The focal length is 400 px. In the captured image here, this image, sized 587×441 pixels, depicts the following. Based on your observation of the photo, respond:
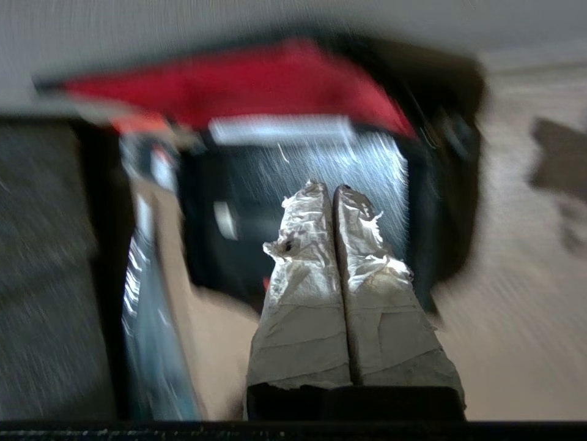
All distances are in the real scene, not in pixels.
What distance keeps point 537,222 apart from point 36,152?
2.416 feet

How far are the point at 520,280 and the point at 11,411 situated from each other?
796 mm

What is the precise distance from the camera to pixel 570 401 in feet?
1.557

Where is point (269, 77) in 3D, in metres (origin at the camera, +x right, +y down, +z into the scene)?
(-0.017, -0.102, 0.284)

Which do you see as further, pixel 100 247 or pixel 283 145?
pixel 100 247

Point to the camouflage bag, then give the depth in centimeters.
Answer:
(441, 184), 35.7 centimeters

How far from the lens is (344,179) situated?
16.14 inches

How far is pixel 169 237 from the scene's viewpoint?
78.2 cm

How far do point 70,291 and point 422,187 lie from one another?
654 mm

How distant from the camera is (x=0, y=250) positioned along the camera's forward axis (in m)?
0.597

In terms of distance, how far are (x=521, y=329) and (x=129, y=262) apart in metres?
0.720

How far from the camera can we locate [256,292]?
0.505 m

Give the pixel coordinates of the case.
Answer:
(247, 206)

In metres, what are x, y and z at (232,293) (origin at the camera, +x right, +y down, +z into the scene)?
(-0.080, 0.095, 0.519)

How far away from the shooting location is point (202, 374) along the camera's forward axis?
0.806 meters

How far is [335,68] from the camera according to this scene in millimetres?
254

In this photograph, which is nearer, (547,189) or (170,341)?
(547,189)

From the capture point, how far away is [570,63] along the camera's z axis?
1.309ft

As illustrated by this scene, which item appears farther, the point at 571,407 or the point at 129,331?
the point at 129,331
